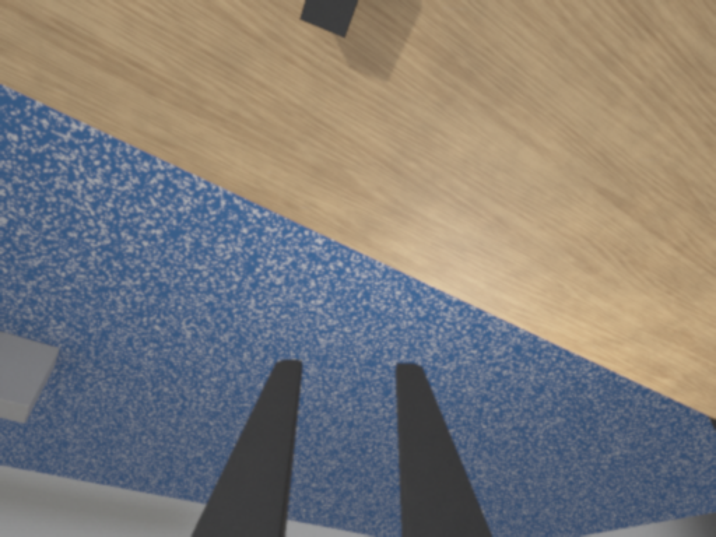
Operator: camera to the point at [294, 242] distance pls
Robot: 1.54 m
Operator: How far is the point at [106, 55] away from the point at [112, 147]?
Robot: 0.99 m
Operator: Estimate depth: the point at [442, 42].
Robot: 0.39 m
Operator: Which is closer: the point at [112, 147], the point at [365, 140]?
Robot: the point at [365, 140]
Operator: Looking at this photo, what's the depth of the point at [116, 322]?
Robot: 1.96 m
